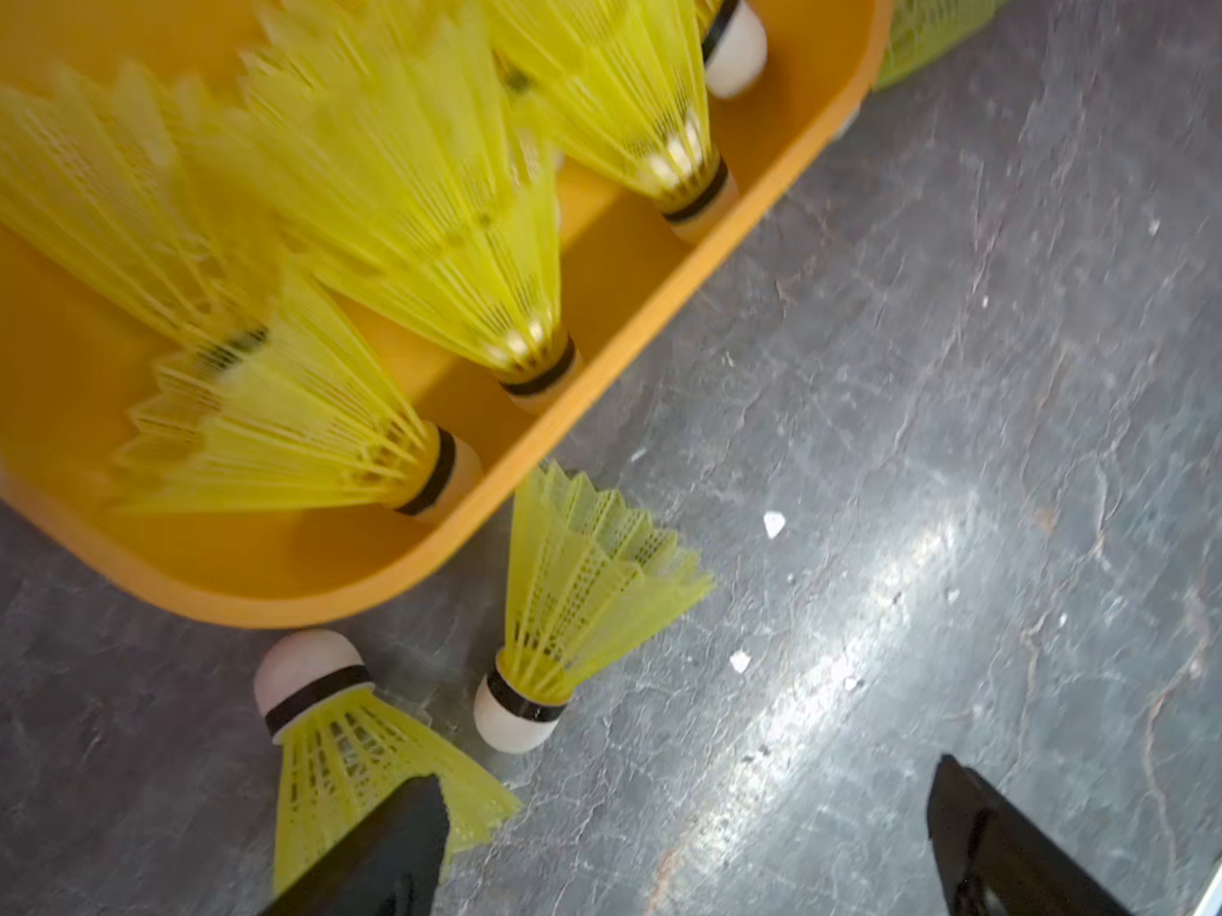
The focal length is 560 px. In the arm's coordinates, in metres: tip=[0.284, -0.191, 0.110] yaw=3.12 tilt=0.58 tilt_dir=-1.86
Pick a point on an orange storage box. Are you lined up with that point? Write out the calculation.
Orange storage box: pixel (30, 361)
Where the gripper would land: (639, 666)
Gap right in the picture: about -0.150 m
Gap up in the picture: about 0.083 m
Picture right, in the arm's axes = (cos(yaw), sin(yaw)) = (cos(3.12), sin(3.12)) = (-1.000, 0.022)
Picture up, in the arm's axes = (-sin(yaw), cos(yaw)) = (-0.022, -1.000)
Move = gap right * picture right + gap up * picture up = -0.150 * (-1.000, 0.022) + 0.083 * (-0.022, -1.000) = (0.148, -0.086) m
New position = tip + move = (0.284, -0.191) + (0.148, -0.086) = (0.432, -0.277) m
Distance to move = sqrt(0.148^2 + (-0.086)^2) = 0.171 m
Lined up (within 0.02 m)? 0.171 >= 0.02, so no
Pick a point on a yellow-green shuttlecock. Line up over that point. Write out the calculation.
Yellow-green shuttlecock: pixel (353, 744)
Where the gripper would land: (639, 666)
Gap right in the picture: about -0.080 m
Gap up in the picture: about -0.009 m
Picture right, in the arm's axes = (cos(yaw), sin(yaw)) = (cos(3.12), sin(3.12)) = (-1.000, 0.022)
Picture up, in the arm's axes = (-sin(yaw), cos(yaw)) = (-0.022, -1.000)
Move = gap right * picture right + gap up * picture up = -0.080 * (-1.000, 0.022) + (-0.009) * (-0.022, -1.000) = (0.080, 0.007) m
New position = tip + move = (0.284, -0.191) + (0.080, 0.007) = (0.364, -0.184) m
Distance to move = sqrt(0.080^2 + 0.007^2) = 0.080 m
Lined up already (within 0.02 m)? 0.080 >= 0.02, so no
